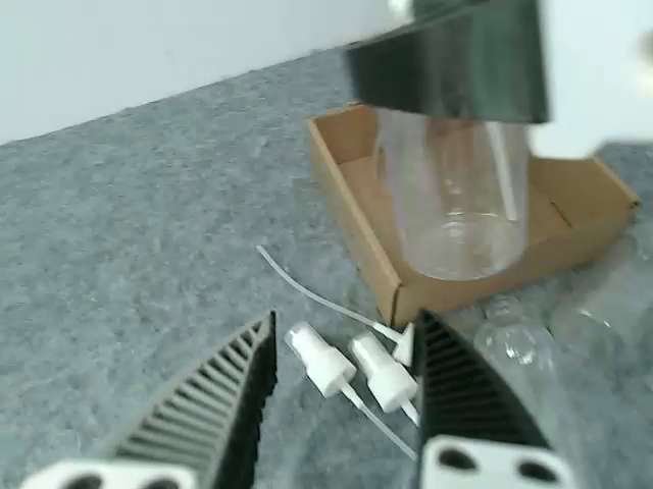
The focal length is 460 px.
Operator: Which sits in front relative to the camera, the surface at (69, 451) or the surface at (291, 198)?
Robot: The surface at (69, 451).
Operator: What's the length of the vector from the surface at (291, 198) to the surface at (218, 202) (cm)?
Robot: 5.3 centimeters.
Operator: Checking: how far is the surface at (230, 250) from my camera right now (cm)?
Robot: 30.6 centimeters.
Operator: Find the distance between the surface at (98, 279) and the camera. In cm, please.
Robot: 30.4 centimeters.
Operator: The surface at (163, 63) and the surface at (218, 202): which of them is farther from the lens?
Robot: The surface at (163, 63).
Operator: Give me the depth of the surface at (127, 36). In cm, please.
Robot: 42.4 centimeters.
